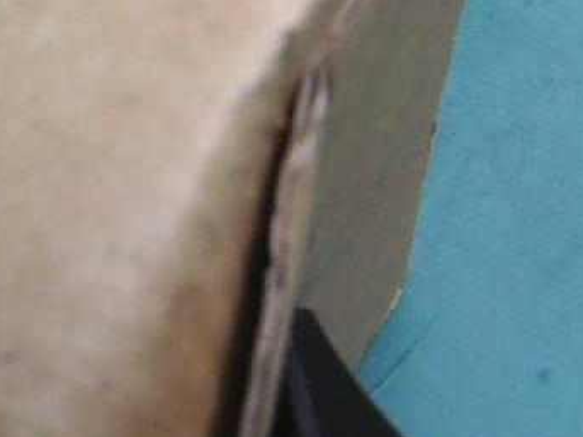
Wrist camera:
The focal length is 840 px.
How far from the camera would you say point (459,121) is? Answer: About 26.4 cm from the camera.
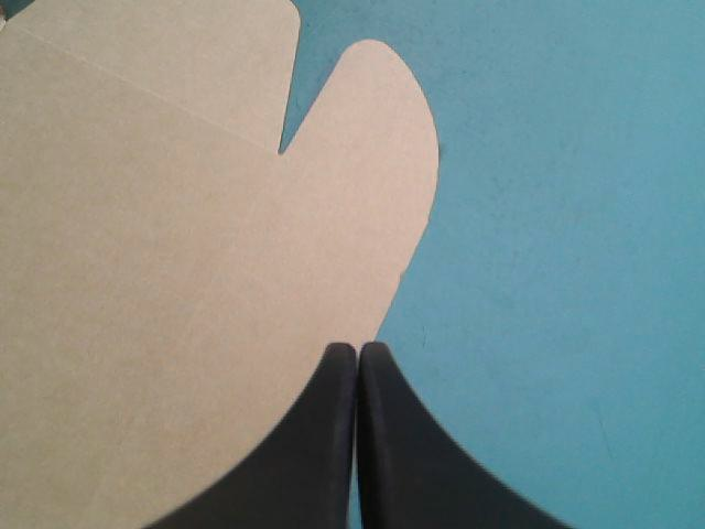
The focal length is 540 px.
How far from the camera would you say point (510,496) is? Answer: About 6.7 cm from the camera.
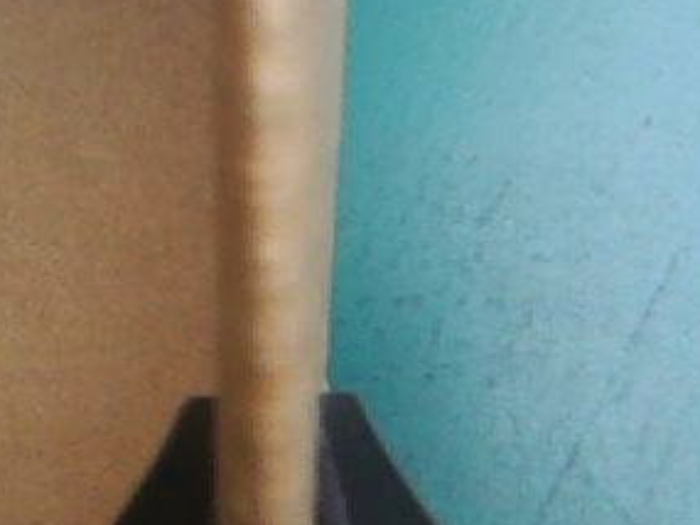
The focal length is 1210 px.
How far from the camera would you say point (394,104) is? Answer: About 34.0 cm from the camera.
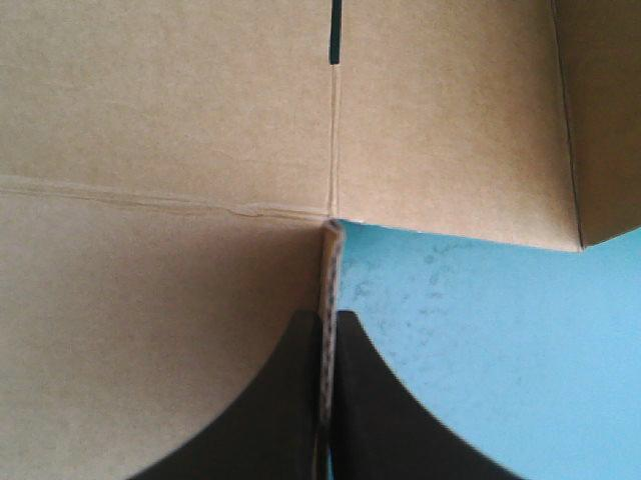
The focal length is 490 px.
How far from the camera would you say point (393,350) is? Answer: About 25.5 cm from the camera.
